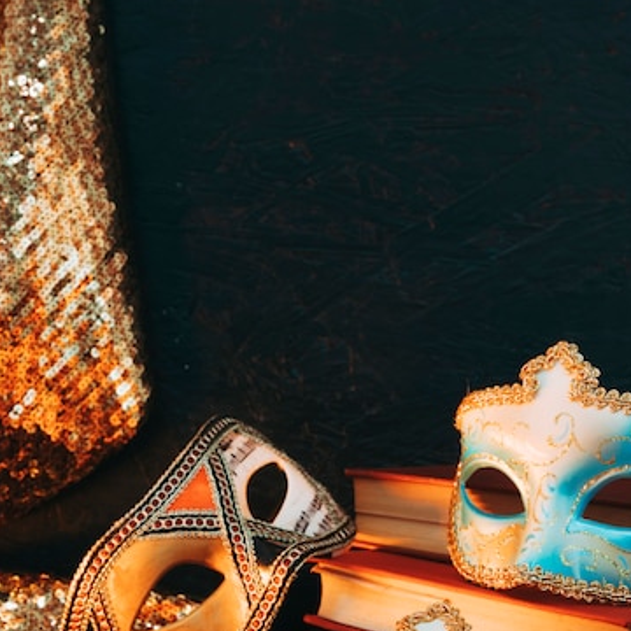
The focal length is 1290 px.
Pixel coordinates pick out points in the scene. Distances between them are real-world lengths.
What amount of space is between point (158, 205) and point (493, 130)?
342 millimetres

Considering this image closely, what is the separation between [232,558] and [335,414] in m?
0.33

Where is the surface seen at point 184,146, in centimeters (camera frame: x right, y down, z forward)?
(-13, -17, 131)

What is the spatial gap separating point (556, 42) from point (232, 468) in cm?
54

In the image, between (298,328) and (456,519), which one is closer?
(456,519)

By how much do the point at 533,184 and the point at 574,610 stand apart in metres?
0.58

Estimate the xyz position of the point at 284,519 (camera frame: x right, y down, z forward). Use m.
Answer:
(-0.03, 0.17, 1.07)

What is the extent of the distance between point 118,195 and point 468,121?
1.15ft

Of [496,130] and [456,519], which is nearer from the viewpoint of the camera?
[456,519]

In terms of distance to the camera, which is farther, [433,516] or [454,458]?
[454,458]

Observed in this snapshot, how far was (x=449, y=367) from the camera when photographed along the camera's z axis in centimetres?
126

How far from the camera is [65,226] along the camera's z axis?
1.25 meters

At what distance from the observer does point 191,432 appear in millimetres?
1292

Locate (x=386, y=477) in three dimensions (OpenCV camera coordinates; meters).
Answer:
(0.05, 0.13, 0.99)

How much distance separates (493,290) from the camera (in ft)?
4.12

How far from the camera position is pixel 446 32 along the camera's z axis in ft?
4.19

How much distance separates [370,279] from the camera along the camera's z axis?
1275 millimetres

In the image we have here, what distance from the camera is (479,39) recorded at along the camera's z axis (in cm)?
127

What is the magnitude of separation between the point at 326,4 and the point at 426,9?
0.10 meters

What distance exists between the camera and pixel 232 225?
51.1 inches

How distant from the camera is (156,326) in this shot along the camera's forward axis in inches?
51.3
